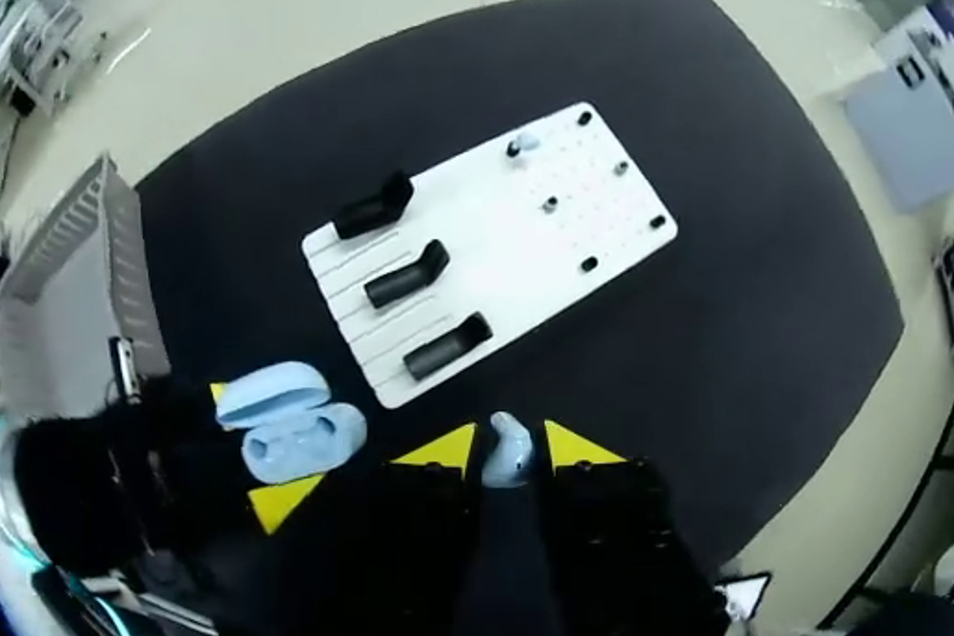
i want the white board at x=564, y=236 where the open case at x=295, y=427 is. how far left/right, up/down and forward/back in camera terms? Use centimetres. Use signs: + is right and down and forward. -11.7, 9.3, -20.7
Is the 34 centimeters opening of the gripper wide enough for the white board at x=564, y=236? Yes.
